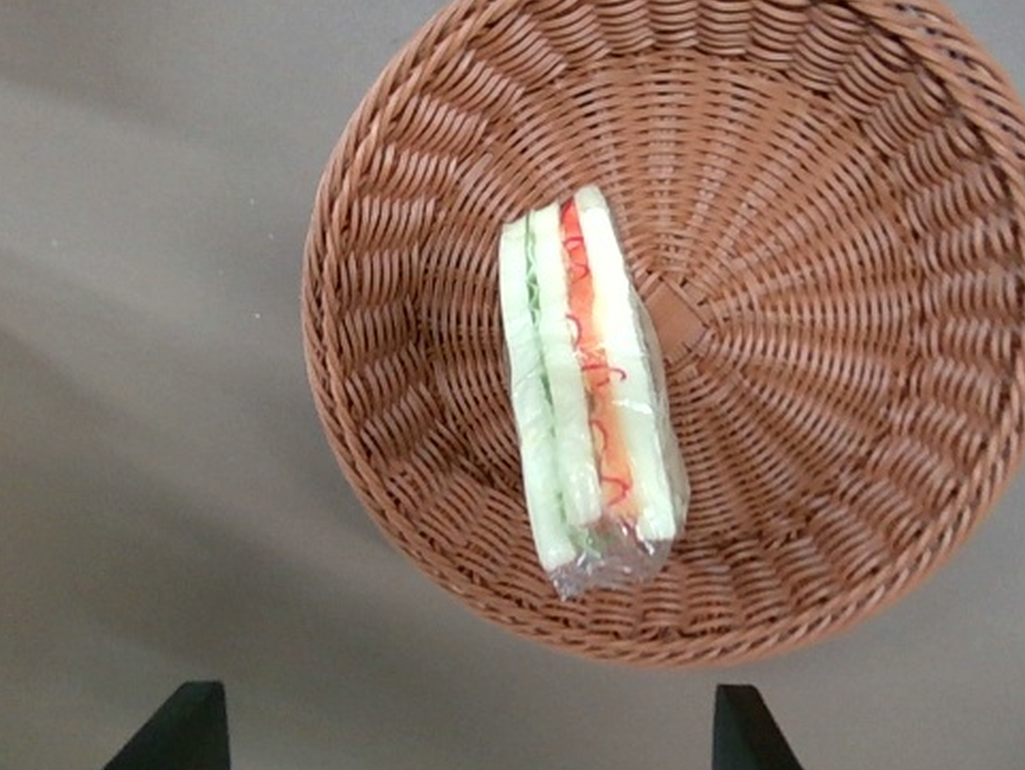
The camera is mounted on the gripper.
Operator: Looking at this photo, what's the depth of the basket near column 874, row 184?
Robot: The basket near column 874, row 184 sits about 336mm away.
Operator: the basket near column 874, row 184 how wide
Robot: Roughly 290mm.
